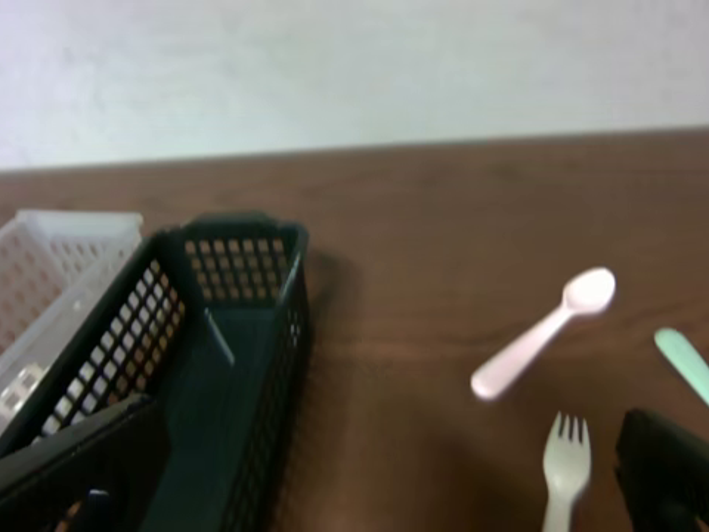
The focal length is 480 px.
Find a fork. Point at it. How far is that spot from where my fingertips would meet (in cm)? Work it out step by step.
Where the fingertips would meet: at (387, 440), depth ≈ 9.5 cm
Fork: at (567, 441), depth ≈ 30.0 cm
Ahead = object depth - fingertip depth = 30.0 - 9.5 = 20.5 cm
Right of the fingertips ≈ 11.3 cm
Down from the fingertips ≈ 7.6 cm
Total distance = √(ahead² + right² + down²) = √(20.5² + 11.3² + 7.6²) = 24.6 cm
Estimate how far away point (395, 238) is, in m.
0.47
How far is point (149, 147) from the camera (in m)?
0.63
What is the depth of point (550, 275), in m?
0.42
